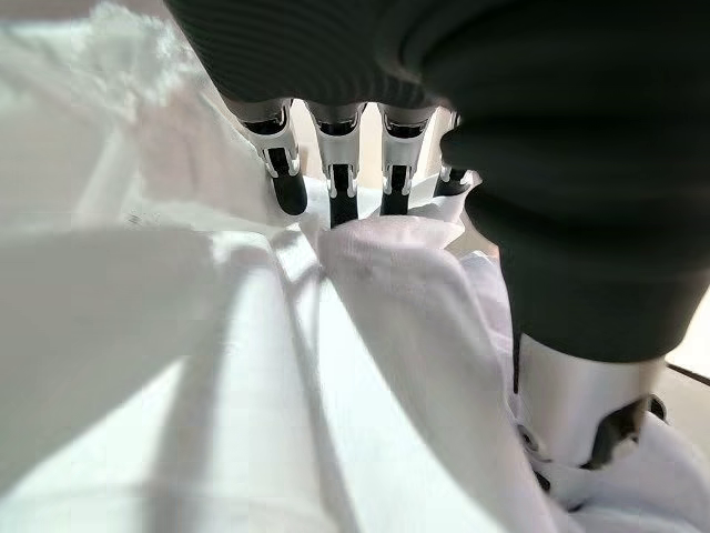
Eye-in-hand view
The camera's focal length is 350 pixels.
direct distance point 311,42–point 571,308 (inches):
3
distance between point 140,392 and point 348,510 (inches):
3
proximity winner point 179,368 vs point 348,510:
point 348,510
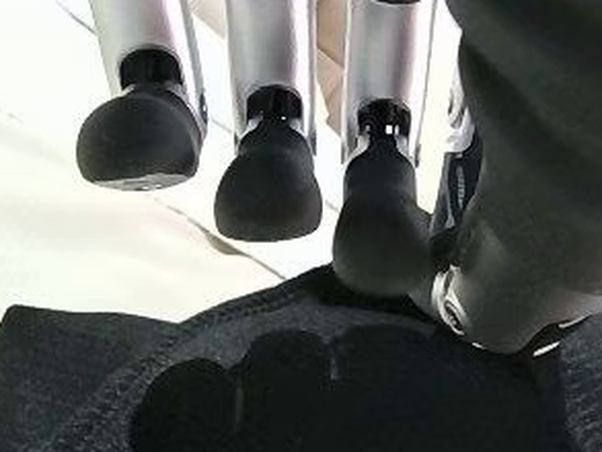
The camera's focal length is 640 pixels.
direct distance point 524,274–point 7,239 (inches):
9
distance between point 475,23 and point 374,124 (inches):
3
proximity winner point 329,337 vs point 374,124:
point 329,337
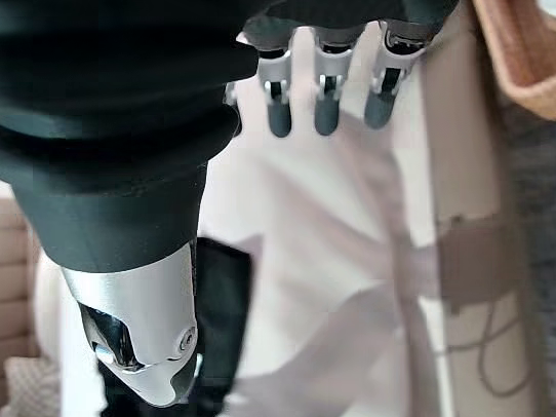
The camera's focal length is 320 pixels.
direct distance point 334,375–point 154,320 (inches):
12
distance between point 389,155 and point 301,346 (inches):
10
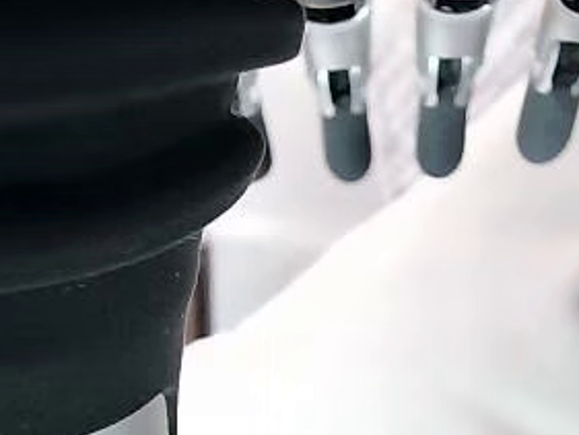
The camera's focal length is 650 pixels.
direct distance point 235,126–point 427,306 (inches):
12
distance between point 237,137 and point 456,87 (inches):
4
